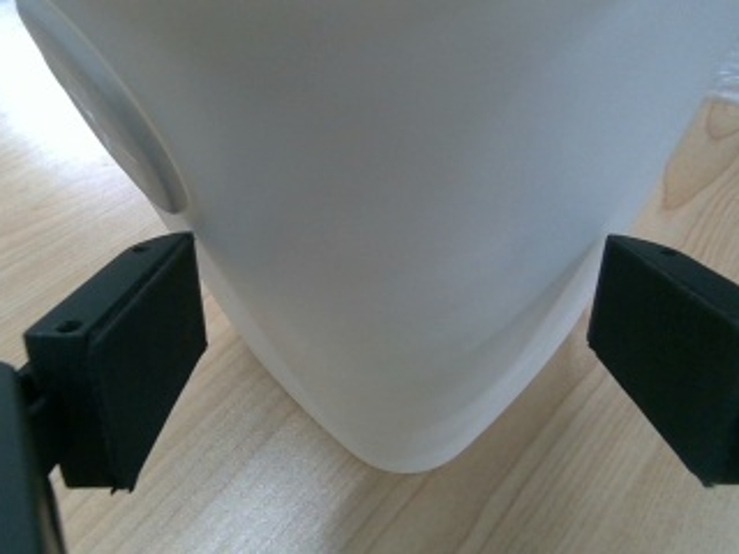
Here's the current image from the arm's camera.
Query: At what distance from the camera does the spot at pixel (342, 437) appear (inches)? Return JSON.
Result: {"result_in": 6.3}
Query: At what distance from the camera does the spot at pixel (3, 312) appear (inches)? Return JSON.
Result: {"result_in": 8.2}
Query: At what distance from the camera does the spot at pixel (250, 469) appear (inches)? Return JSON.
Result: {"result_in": 6.4}
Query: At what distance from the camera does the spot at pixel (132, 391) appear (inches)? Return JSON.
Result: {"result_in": 3.0}
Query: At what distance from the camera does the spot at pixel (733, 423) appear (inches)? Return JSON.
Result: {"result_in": 2.7}
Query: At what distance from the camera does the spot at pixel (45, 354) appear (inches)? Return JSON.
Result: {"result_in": 2.7}
